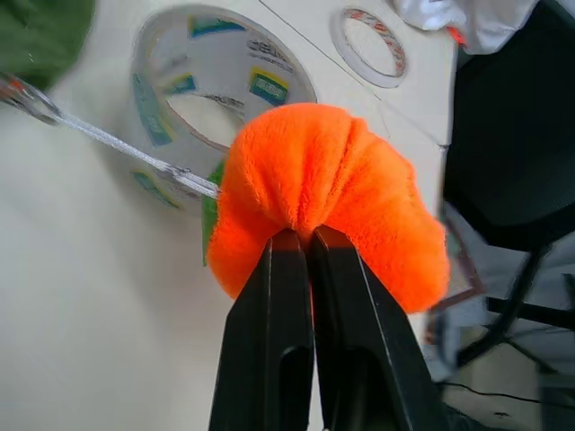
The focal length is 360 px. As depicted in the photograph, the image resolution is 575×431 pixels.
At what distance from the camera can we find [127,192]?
0.173 m

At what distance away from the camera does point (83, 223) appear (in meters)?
0.160

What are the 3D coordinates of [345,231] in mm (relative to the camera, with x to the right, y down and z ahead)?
(17, 5, 99)

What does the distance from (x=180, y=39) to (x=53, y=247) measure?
0.111 meters

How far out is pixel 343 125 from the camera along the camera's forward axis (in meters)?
0.104

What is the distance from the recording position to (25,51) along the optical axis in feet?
0.527

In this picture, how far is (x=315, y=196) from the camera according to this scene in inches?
3.75

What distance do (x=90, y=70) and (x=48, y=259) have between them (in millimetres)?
104

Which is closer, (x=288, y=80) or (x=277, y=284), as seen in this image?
(x=277, y=284)

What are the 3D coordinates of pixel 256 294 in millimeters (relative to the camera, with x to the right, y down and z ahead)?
(-5, 15, 67)

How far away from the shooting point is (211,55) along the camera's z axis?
0.182 m

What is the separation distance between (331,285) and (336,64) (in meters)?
0.292

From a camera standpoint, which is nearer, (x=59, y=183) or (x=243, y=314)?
(x=243, y=314)

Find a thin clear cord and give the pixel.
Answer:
[136,152]

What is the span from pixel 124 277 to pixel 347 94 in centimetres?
23.5

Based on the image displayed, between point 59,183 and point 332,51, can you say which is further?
point 332,51

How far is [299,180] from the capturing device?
96 mm

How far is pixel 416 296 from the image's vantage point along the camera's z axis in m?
0.102
